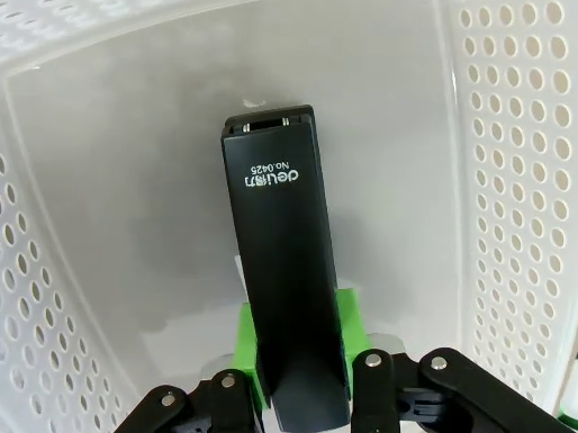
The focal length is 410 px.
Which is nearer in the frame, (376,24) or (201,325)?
(376,24)

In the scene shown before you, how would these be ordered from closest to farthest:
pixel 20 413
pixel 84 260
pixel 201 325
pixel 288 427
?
pixel 20 413
pixel 288 427
pixel 84 260
pixel 201 325

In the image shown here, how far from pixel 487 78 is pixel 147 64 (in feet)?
0.438

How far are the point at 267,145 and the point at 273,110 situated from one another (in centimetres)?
2.4

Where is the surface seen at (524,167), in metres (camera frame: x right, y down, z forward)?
(0.094, -0.019, 0.144)

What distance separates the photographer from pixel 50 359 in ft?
0.419

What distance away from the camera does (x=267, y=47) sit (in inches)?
5.70

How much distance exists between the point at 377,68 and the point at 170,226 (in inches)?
4.16

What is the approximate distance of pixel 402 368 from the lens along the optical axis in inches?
4.16

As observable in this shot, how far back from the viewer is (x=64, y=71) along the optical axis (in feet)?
0.424

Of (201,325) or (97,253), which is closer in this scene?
(97,253)

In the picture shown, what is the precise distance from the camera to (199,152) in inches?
6.01

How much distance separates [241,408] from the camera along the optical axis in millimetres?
93

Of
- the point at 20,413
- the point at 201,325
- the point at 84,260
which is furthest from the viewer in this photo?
the point at 201,325

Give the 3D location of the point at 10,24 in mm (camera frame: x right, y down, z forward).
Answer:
(-78, -53, 86)

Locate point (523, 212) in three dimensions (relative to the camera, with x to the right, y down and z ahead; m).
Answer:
(0.098, -0.001, 0.152)

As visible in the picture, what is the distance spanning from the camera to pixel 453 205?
0.188 meters

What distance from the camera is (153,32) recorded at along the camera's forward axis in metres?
0.133

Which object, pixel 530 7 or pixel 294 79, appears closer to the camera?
pixel 530 7

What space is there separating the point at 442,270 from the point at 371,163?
0.240 ft

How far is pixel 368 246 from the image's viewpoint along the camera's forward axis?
184 mm

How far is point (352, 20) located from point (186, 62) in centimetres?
6.7

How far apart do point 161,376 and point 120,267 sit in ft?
0.203
